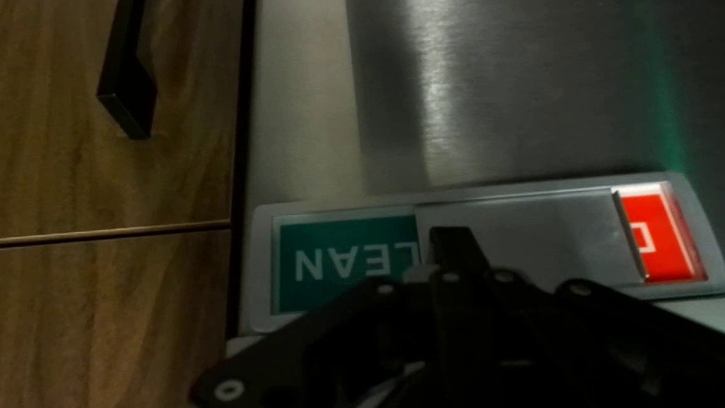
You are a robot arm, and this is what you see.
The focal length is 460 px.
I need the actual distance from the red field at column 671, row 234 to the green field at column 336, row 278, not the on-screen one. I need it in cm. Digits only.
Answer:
13.0
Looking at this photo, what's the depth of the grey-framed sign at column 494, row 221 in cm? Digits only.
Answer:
18.5
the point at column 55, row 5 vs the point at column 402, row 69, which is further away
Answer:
point at column 55, row 5
